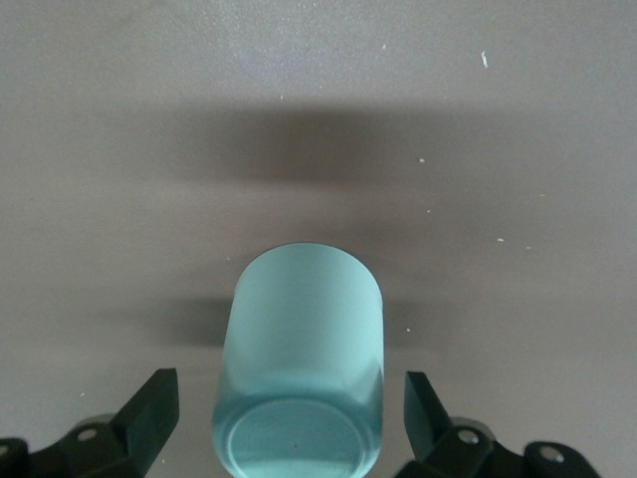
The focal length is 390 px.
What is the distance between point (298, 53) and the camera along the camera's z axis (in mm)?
151

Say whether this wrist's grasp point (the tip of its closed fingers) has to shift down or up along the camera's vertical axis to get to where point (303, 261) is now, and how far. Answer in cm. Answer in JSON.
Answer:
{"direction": "up", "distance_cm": 5.1}

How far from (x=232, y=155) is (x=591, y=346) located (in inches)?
8.16

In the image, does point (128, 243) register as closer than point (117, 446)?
No

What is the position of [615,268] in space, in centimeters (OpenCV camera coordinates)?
(14.3, 1.3, 18.5)

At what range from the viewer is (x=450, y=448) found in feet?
0.329

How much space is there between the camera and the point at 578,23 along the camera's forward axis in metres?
0.146

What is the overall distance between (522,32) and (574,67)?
0.026 meters

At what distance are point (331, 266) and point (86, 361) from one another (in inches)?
5.99

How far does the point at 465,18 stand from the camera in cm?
14.6

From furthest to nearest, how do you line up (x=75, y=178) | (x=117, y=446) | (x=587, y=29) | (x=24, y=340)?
(x=24, y=340) > (x=75, y=178) > (x=587, y=29) > (x=117, y=446)

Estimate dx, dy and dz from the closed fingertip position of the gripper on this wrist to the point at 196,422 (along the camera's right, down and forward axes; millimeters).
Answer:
(-63, 48, 62)

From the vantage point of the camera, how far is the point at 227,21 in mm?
147

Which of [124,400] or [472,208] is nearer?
[472,208]

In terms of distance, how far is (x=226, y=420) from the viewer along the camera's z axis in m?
0.112

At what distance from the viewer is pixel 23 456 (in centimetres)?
10.1

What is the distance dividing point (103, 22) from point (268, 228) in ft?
0.342

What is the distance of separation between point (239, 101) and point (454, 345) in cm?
16.0

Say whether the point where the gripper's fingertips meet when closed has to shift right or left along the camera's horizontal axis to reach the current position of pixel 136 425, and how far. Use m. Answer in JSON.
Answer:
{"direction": "left", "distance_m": 0.045}

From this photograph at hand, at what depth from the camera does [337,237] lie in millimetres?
181

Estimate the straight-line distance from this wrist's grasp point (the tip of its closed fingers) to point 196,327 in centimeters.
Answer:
6.7

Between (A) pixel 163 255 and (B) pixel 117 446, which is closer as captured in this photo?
(B) pixel 117 446

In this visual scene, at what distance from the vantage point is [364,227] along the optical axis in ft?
0.586

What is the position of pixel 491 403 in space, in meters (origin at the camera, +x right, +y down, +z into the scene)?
(0.097, 0.093, 0.218)

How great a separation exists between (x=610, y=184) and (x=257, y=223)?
159mm

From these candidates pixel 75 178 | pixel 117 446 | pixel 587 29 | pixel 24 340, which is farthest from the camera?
pixel 24 340

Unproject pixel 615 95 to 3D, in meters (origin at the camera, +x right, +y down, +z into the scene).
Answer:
(0.120, -0.059, 0.155)
